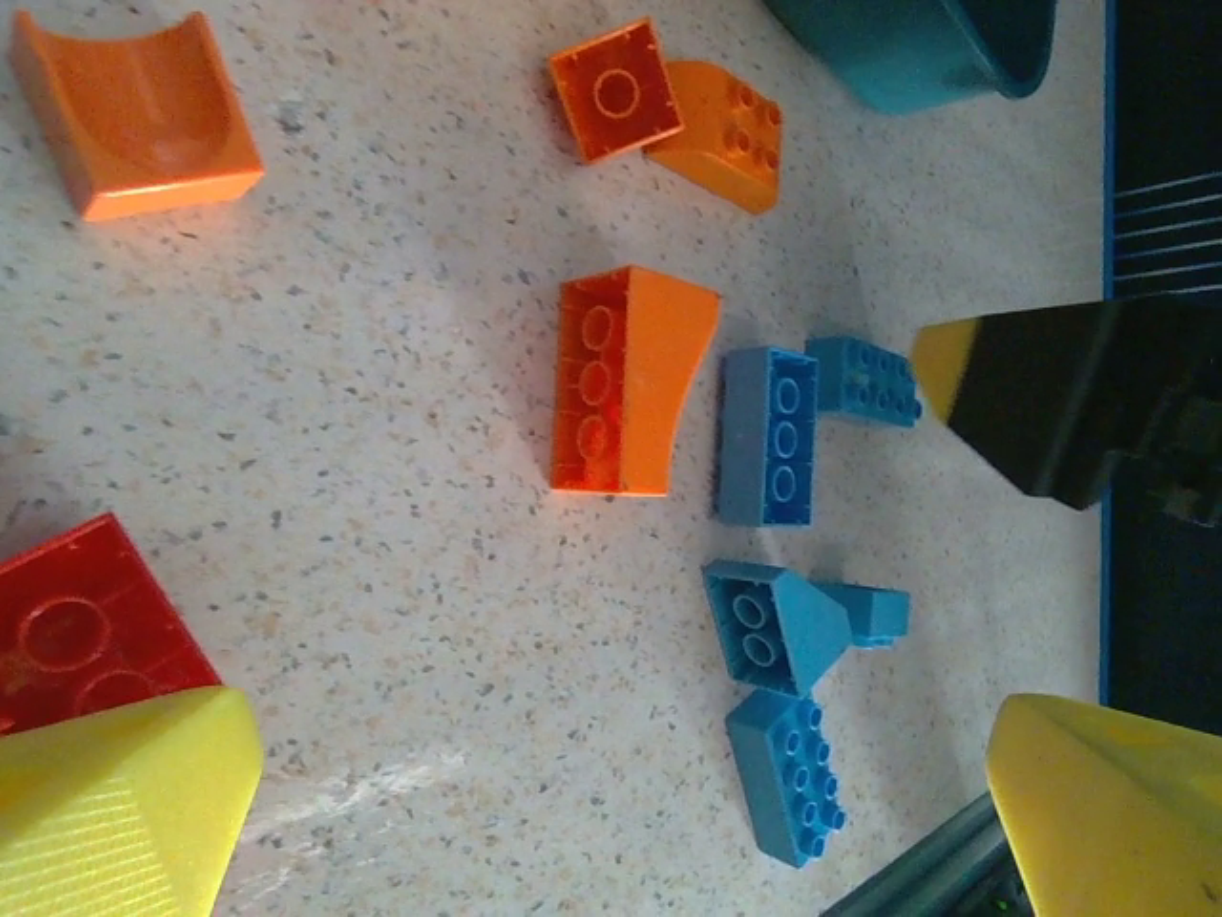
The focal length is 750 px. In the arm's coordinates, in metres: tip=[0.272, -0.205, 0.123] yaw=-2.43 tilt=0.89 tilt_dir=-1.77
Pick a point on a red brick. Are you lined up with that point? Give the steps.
Red brick: at (86, 631)
Going straight down, the gripper lands at: (291, 610)
Gap right in the image ≈ -0.043 m
Gap up in the image ≈ 0.004 m
Image right, in the arm's axes = (cos(yaw), sin(yaw)) = (cos(-2.43), sin(-2.43)) = (-0.757, -0.653)
Image up, in the arm's axes = (-sin(yaw), cos(yaw)) = (0.653, -0.757)
Move = gap right × image right + gap up × image up = -0.043 × (-0.757, -0.653) + 0.004 × (0.653, -0.757) = (0.035, 0.025) m
Target = tip + move = (0.272, -0.205) + (0.035, 0.025) = (0.307, -0.180) m
Length of the move = √(0.035² + 0.025²) = 0.043 m
Lined up (within 0.02 m)? 0.043 ≥ 0.02, so no
